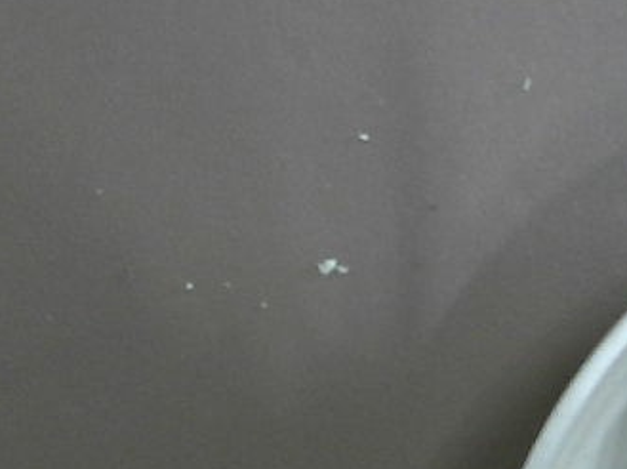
camera-to-spot at pixel column 60, row 206 distance: 15.8 centimetres
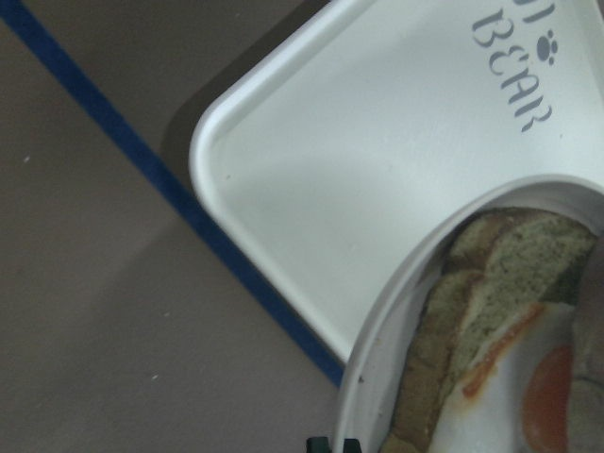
camera-to-spot at pixel column 370, row 81 distance: 23.0 centimetres
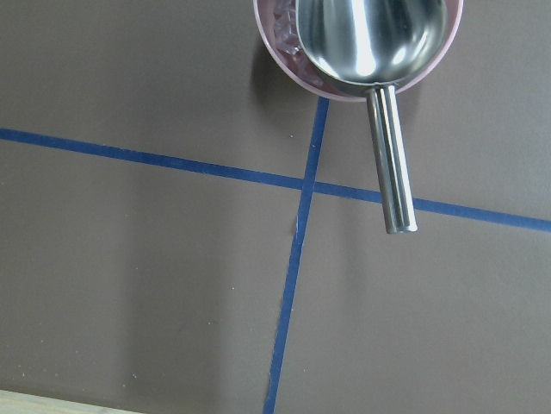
camera-to-spot at pixel column 6, row 190 distance: 36.1 centimetres
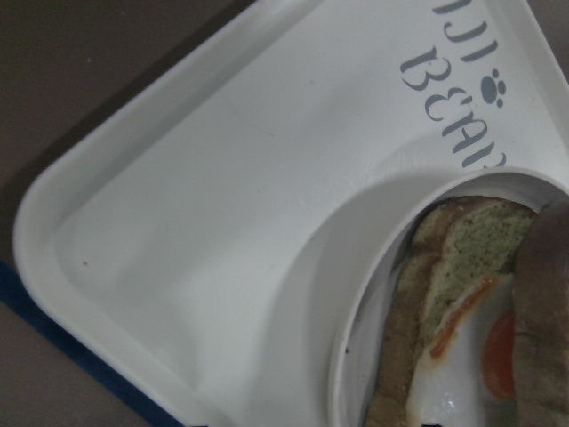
camera-to-spot at pixel column 24, row 240 distance: 13.3 centimetres
